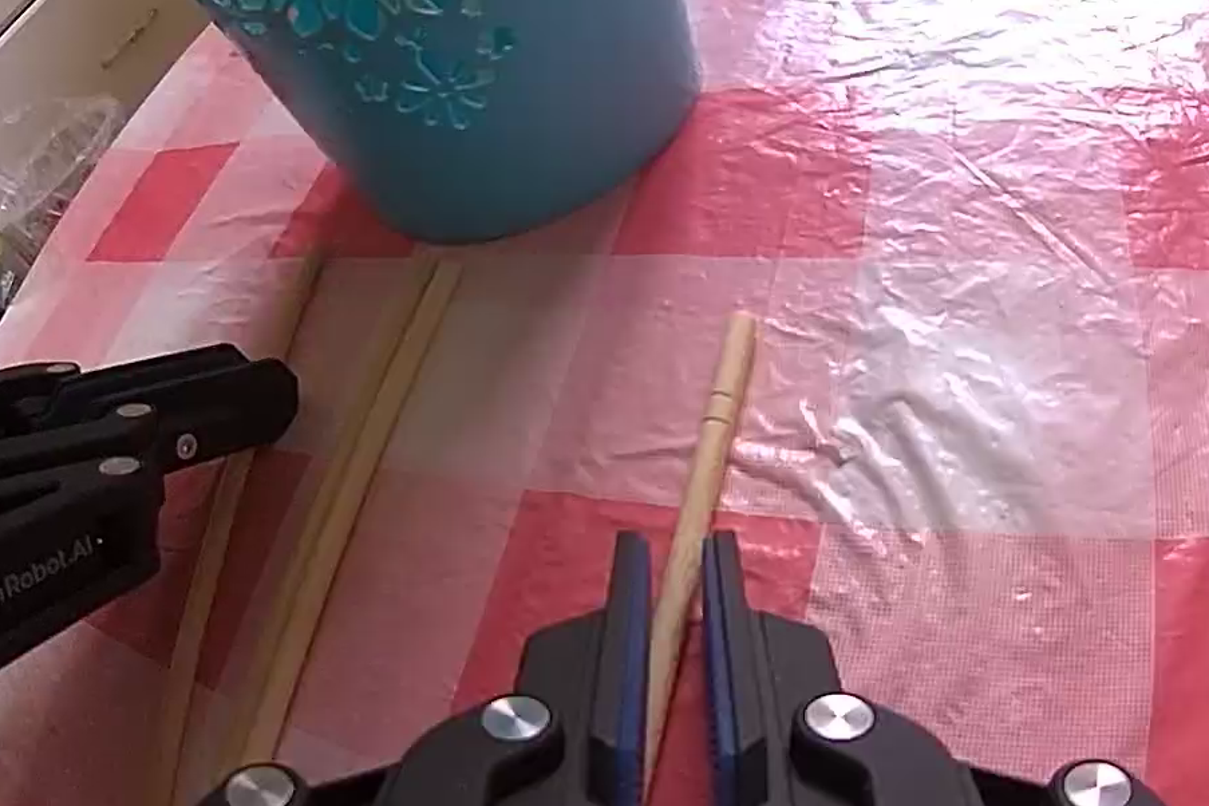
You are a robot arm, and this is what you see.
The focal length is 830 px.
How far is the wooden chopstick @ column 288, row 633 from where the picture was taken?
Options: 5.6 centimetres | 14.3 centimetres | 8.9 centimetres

14.3 centimetres

